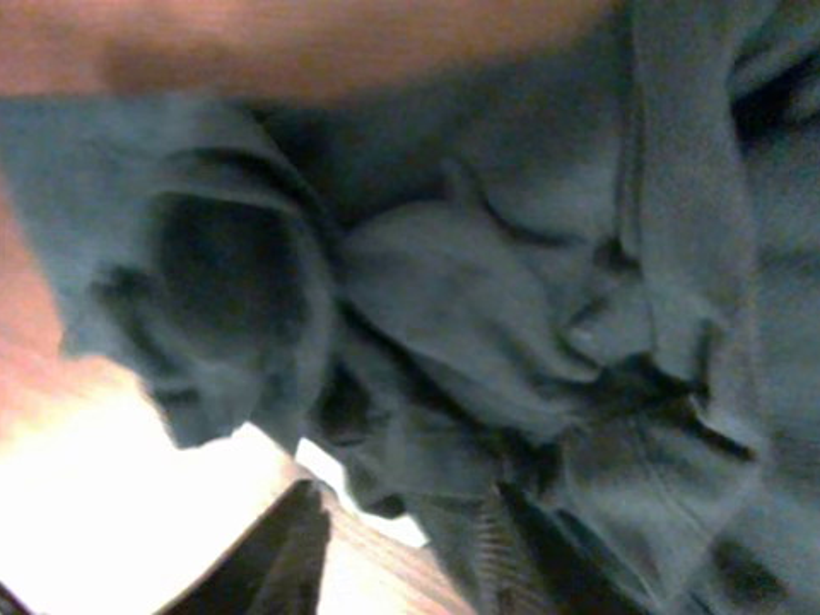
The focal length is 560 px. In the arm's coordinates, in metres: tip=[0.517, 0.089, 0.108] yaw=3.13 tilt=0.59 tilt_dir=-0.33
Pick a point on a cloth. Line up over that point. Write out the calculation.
Cloth: at (590, 292)
Going straight down, the gripper lands at: (556, 363)
Gap right in the image ≈ 0.007 m
Gap up in the image ≈ 0.022 m
Image right, in the arm's axes = (cos(yaw), sin(yaw)) = (cos(3.13), sin(3.13)) = (-1.000, 0.012)
Image up, in the arm's axes = (-sin(yaw), cos(yaw)) = (-0.012, -1.000)
Move = gap right × image right + gap up × image up = 0.007 × (-1.000, 0.012) + 0.022 × (-0.012, -1.000) = (-0.007, -0.022) m
New position = tip + move = (0.517, 0.089) + (-0.007, -0.022) = (0.510, 0.067) m
Distance to move = √((-0.007)² + (-0.022)²) = 0.023 m
Lined up before moving (within 0.02 m)? 0.023 ≥ 0.02, so no
